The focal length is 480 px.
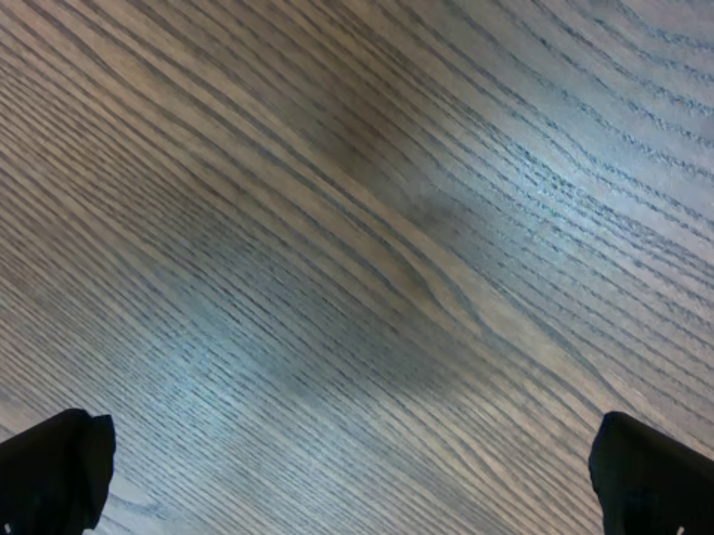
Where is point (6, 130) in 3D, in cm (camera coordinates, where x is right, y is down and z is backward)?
(-12.7, -5.0, -16.7)

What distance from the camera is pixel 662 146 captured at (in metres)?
0.155

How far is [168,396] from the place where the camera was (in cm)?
19.0

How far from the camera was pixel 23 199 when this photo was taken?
17.3 centimetres

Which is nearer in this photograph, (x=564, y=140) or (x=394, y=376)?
(x=564, y=140)

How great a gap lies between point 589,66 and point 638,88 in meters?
0.017

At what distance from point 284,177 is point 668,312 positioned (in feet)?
0.453

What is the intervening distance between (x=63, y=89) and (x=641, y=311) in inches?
8.41

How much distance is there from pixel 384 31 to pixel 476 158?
0.049 metres

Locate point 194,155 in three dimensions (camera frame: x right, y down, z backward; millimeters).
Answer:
(-57, -39, -165)

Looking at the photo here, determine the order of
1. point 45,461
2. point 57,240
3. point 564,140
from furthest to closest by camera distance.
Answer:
1. point 57,240
2. point 564,140
3. point 45,461

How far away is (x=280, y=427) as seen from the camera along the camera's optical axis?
0.190 metres

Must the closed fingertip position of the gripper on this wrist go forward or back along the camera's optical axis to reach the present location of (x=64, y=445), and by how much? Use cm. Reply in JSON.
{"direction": "back", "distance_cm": 1.7}

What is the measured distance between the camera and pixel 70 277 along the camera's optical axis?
18.0 cm

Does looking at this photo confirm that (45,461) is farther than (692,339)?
No

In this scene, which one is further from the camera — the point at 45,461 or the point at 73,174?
the point at 73,174

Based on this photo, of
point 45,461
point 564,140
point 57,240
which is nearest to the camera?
point 45,461

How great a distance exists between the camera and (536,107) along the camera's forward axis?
0.506ft

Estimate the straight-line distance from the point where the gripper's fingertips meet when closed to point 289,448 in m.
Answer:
0.106

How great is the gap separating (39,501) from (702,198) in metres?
0.190

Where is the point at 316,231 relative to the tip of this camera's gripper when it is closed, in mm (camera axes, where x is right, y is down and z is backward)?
(-9, -47, -74)

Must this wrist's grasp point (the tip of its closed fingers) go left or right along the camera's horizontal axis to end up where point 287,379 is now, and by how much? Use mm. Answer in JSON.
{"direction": "left", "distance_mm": 21}

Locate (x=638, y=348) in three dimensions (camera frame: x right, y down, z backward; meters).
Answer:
(0.098, 0.028, -0.172)

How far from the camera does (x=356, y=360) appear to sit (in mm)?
180

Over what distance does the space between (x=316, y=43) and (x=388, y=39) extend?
0.023m

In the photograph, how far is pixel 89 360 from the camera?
18.8 cm

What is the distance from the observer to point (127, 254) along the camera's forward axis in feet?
0.576
